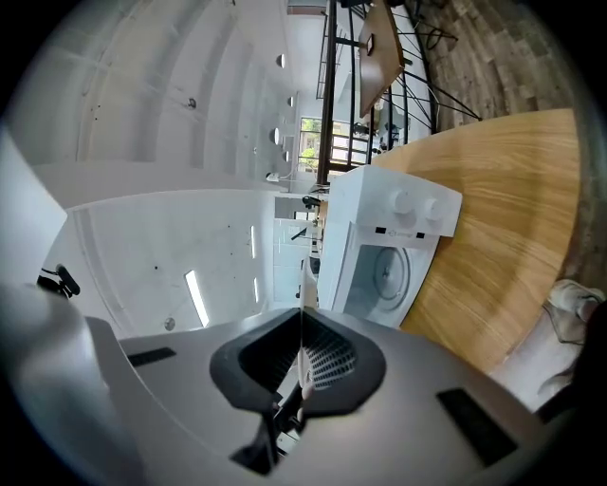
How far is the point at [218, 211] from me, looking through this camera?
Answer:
Approximately 3473 mm.
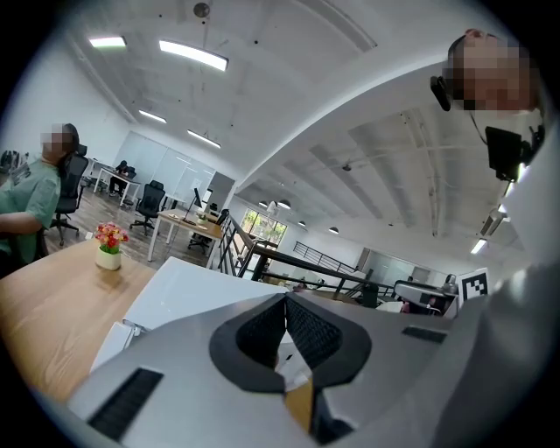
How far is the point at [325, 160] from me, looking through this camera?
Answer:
Approximately 3176 mm.
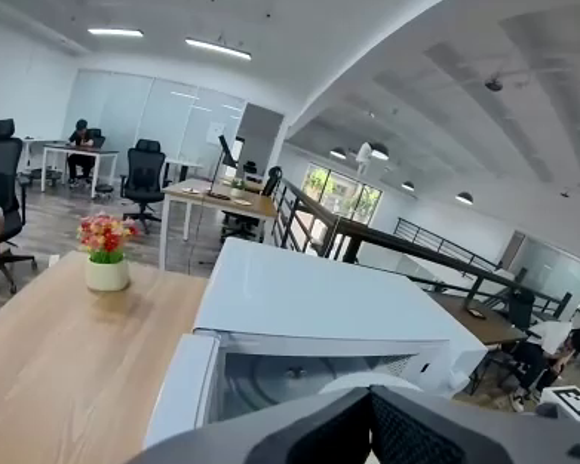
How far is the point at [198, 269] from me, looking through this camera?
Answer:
Approximately 2368 mm.
